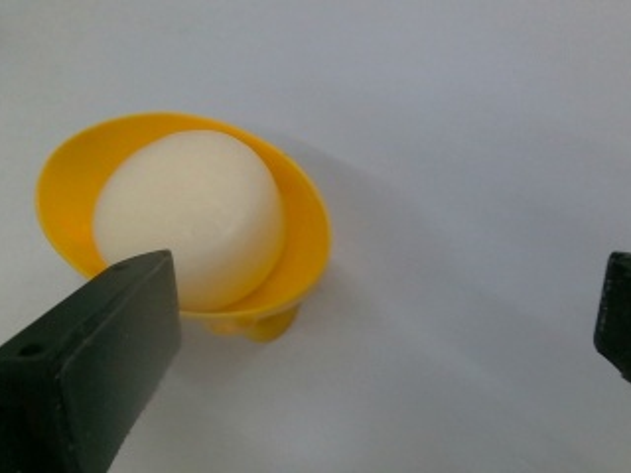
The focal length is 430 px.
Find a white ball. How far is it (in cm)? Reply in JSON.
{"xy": [188, 202], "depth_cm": 14.1}
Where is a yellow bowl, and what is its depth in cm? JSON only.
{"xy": [87, 158], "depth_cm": 18.1}
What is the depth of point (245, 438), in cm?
16.7
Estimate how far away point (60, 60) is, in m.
0.30
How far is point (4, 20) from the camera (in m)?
0.33
